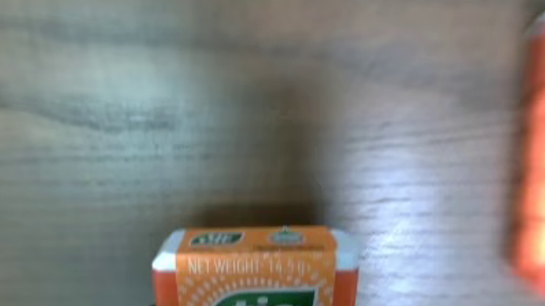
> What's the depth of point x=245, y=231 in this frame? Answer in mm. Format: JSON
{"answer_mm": 87}
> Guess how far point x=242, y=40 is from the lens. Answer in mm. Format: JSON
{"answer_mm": 103}
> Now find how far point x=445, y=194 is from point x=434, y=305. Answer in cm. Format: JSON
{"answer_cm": 3.0}
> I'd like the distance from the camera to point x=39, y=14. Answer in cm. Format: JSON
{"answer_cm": 10.0}
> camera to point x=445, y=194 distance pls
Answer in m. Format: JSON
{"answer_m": 0.112}
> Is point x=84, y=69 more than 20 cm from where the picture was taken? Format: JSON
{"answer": false}
